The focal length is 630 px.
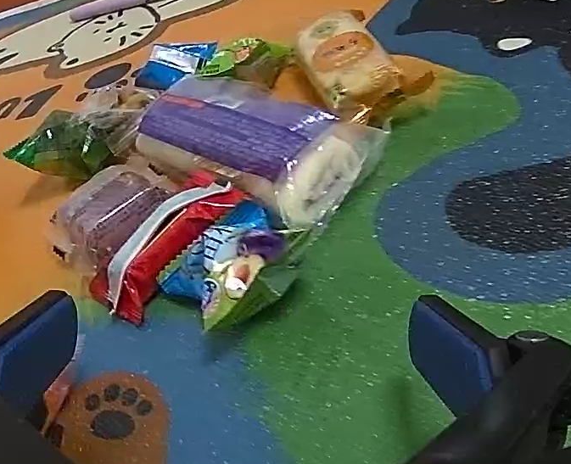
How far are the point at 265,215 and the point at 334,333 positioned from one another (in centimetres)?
5.8

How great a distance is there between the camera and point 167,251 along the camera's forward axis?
0.790 feet

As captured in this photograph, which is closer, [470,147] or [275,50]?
[470,147]

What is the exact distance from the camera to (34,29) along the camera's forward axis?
602 millimetres

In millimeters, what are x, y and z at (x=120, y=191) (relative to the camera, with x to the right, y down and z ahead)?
(-72, -17, 271)

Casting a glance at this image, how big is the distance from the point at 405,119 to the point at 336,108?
0.04 m

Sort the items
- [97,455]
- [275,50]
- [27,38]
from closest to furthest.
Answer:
[97,455], [275,50], [27,38]

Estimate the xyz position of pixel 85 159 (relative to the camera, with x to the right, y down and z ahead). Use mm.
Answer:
(-102, -36, 312)

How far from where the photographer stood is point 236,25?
423 millimetres

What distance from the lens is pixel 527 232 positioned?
212 millimetres

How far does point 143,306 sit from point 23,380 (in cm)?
13.8

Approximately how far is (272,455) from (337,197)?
10.2 centimetres

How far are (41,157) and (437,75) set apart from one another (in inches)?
8.09

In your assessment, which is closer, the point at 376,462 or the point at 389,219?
the point at 376,462

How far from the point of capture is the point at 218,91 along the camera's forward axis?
0.29 metres

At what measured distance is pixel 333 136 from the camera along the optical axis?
0.24 metres

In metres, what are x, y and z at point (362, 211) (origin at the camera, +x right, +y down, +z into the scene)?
(0.030, -0.008, 0.248)

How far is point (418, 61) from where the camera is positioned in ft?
1.03

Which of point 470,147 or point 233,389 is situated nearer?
point 233,389

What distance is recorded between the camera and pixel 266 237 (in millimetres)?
212

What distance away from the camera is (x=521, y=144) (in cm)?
24.5

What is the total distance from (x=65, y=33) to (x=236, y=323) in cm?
43.3

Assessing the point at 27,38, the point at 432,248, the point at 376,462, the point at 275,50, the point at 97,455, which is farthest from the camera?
the point at 27,38
